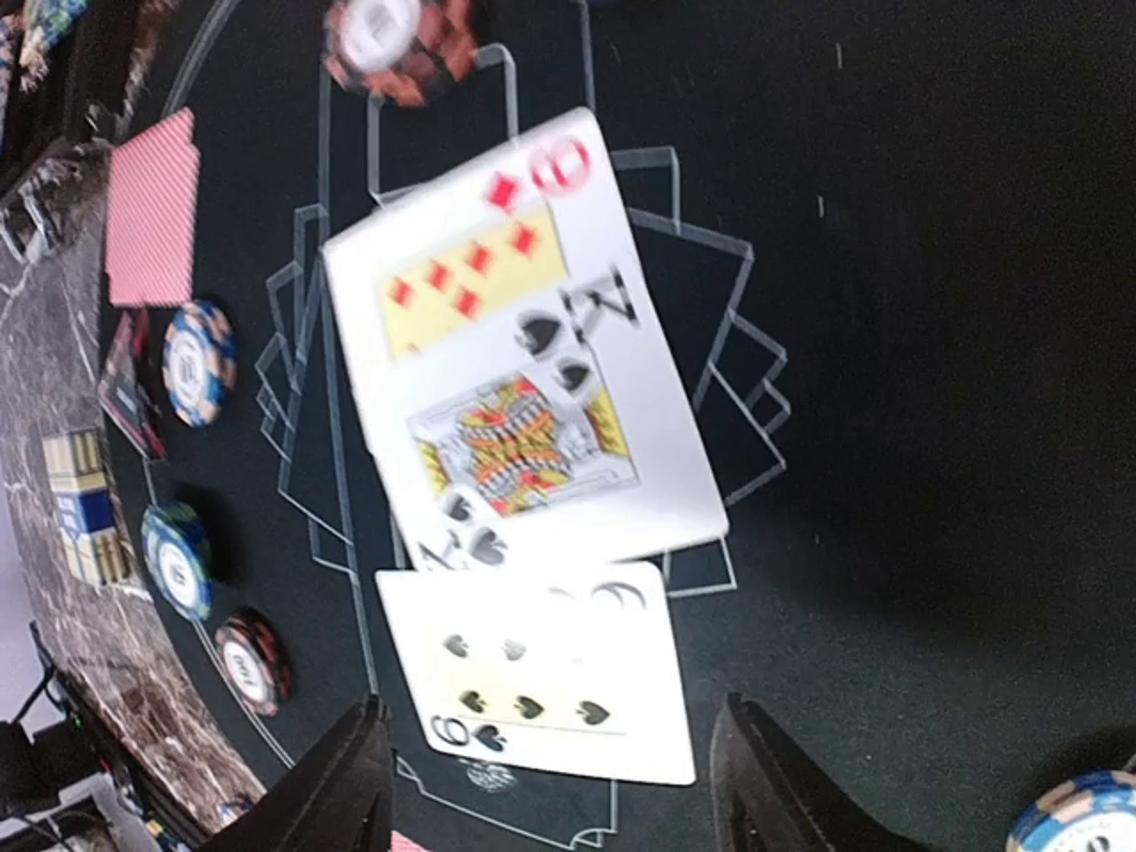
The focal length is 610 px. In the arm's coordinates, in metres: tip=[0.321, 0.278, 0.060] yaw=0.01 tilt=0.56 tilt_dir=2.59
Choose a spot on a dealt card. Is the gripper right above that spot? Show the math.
Dealt card: at (538, 670)
Going straight down, the gripper lands at: (648, 625)
Error right in the image ≈ -0.030 m
Error up in the image ≈ -0.020 m
Image right, in the arm's axes = (cos(yaw), sin(yaw)) = (cos(0.01), sin(0.01)) = (1.000, 0.010)
Image up, in the arm's axes = (-sin(yaw), cos(yaw)) = (-0.010, 1.000)
Move = error right × image right + error up × image up = -0.030 × (1.000, 0.010) + (-0.020) × (-0.010, 1.000) = (-0.030, -0.020) m
Target = tip + move = (0.321, 0.278) + (-0.030, -0.020) = (0.291, 0.258) m
Distance to move = √((-0.030)² + (-0.020)²) = 0.036 m
Lined up (within 0.02 m)? 0.036 ≥ 0.02, so no
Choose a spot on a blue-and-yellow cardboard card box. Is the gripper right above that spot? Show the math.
Blue-and-yellow cardboard card box: at (73, 453)
Going straight down, the gripper lands at: (648, 625)
Error right in the image ≈ -0.318 m
Error up in the image ≈ 0.011 m
Image right, in the arm's axes = (cos(yaw), sin(yaw)) = (cos(0.01), sin(0.01)) = (1.000, 0.010)
Image up, in the arm's axes = (-sin(yaw), cos(yaw)) = (-0.010, 1.000)
Move = error right × image right + error up × image up = -0.318 × (1.000, 0.010) + 0.011 × (-0.010, 1.000) = (-0.318, 0.008) m
Target = tip + move = (0.321, 0.278) + (-0.318, 0.008) = (0.003, 0.286) m
Distance to move = √((-0.318)² + 0.008²) = 0.318 m
Lined up (within 0.02 m)? 0.318 ≥ 0.02, so no
